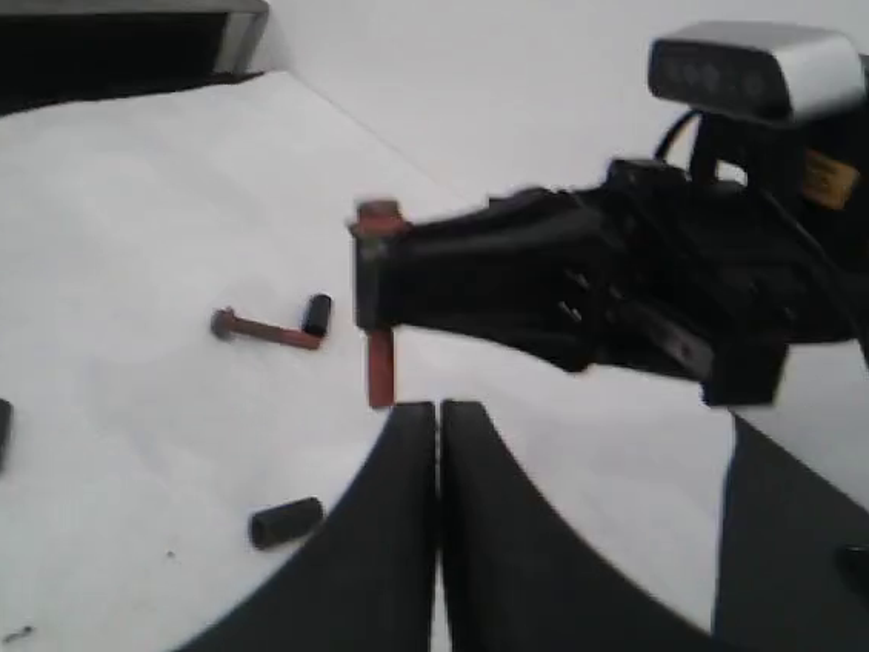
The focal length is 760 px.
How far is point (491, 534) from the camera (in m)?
0.079
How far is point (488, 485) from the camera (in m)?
0.089
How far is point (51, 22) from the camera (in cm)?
59.9
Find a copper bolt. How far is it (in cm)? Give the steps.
Pixel: (223, 325)
Endpoints: (211, 321), (308, 333)
Span in the image = √((308 − 211)² + (333 − 321)²) = 98 px
Actual span ≈ 6.6 cm
Depth = focal length × actual span / span in the image = 760 × 6.6 / 98 = 51.2 cm
